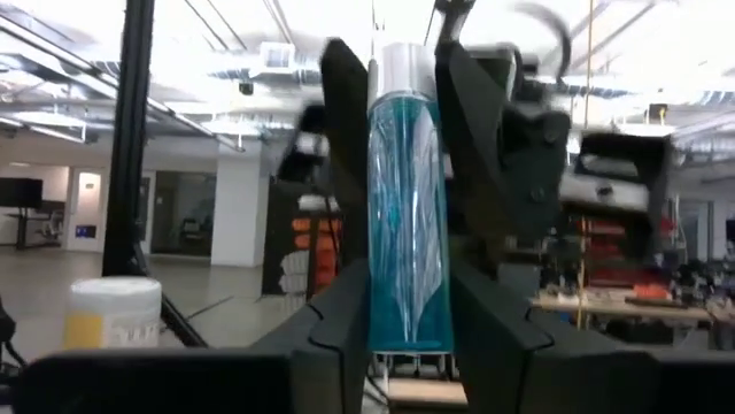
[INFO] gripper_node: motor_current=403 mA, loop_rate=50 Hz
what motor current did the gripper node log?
The gripper node logged a motor current of 403 mA.

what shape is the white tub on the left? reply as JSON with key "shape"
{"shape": "cylinder"}

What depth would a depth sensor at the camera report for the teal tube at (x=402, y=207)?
approx. 0.095 m

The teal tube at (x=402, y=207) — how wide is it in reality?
approx. 0.020 m

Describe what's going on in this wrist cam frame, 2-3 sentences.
Dark gripper fingers are around a clear blue-green cylindrical container with a silvery cap, right in the middle of the view. A white tub with a yellow patch sits off to the left. Behind that is a large open workspace with a white ceiling, exposed ducts and cluttered benches on the right.

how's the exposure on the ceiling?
Overexposed, mostly blown out

